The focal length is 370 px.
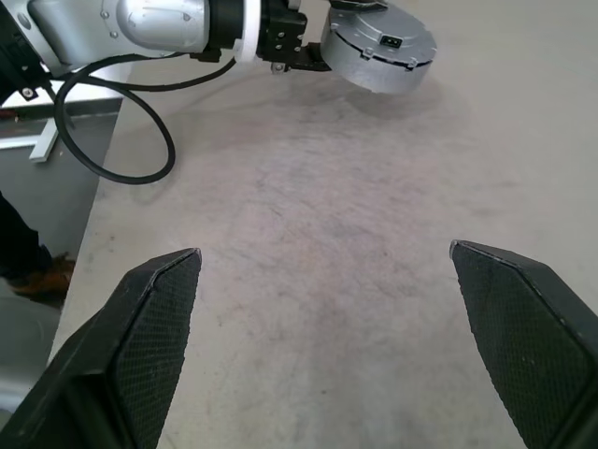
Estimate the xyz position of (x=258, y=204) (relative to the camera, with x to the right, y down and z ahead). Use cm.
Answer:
(-2.5, -1.4, 26.9)

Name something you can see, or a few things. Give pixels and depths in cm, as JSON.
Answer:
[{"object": "housing", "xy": [377, 46], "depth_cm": 26.1}]

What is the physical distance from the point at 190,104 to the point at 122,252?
0.547ft

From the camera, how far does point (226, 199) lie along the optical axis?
27.3cm

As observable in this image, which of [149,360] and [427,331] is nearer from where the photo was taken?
[149,360]

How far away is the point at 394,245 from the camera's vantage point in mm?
241

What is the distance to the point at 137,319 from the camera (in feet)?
0.214

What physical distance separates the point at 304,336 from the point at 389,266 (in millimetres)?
71

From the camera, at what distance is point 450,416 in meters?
0.173

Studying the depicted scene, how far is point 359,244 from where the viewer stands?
9.56 inches

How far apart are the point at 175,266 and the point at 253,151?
234mm

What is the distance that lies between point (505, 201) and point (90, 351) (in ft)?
0.918

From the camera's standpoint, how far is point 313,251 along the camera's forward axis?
241 mm

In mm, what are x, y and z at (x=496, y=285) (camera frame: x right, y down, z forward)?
(45, 14, 81)

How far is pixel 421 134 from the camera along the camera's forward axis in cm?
31.6

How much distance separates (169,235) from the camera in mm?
255

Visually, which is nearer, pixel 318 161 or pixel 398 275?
pixel 398 275

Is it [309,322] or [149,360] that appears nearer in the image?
[149,360]
